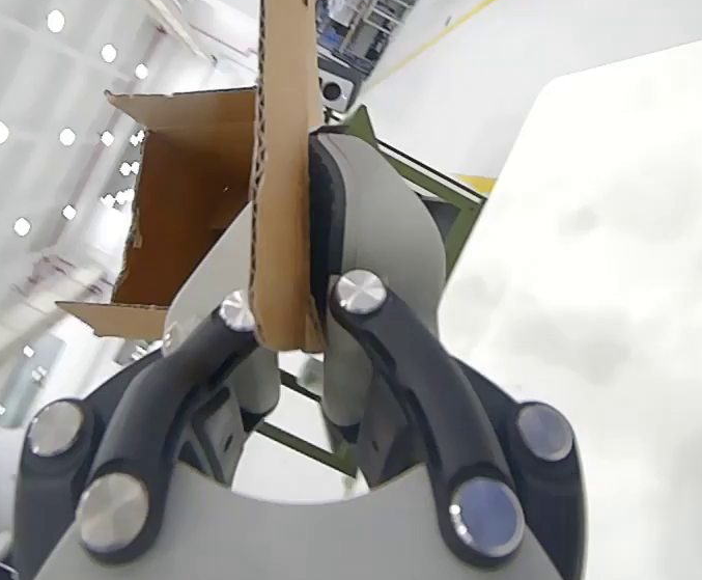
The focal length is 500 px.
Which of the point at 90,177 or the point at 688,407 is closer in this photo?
the point at 688,407

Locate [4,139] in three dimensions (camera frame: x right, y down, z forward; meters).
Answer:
(-3.385, -1.402, 4.413)

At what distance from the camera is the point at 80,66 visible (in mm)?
4745

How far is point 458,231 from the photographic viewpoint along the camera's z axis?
1.023 metres

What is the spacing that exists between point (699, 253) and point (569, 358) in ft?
0.427

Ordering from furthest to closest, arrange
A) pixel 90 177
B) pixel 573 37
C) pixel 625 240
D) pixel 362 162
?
pixel 90 177 > pixel 573 37 > pixel 625 240 > pixel 362 162

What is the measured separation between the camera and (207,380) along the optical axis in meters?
0.082

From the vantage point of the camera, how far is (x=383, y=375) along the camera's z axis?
8.6 cm

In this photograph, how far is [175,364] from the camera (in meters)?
0.082

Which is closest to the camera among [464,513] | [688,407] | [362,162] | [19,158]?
[464,513]

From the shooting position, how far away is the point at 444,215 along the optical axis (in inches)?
45.32

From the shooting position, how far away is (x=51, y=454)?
7.1 centimetres

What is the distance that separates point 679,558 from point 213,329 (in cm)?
32.1

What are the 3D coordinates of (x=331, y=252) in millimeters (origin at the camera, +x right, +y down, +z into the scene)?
(-4, -8, 106)

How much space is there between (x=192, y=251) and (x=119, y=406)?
15.0 centimetres

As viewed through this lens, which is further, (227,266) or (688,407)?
(688,407)

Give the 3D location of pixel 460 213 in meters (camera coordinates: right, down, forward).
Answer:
(0.227, -0.157, 1.016)

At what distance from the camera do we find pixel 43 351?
5.419 meters

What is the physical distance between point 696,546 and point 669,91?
13.12 inches

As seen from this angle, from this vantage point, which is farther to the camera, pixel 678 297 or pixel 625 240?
pixel 625 240

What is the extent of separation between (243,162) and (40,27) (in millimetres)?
5350

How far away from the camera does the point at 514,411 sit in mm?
81

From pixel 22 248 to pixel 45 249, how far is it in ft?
0.856
